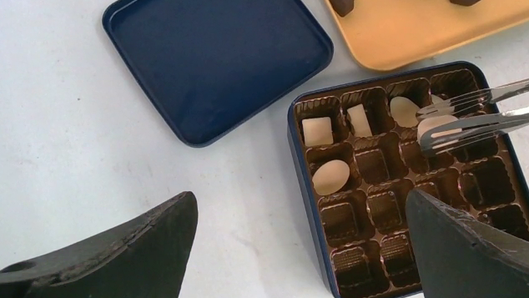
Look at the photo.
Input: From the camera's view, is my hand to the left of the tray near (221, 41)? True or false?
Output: false
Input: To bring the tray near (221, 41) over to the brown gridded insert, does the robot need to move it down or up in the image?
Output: down
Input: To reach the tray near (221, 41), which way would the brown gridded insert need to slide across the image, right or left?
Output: left
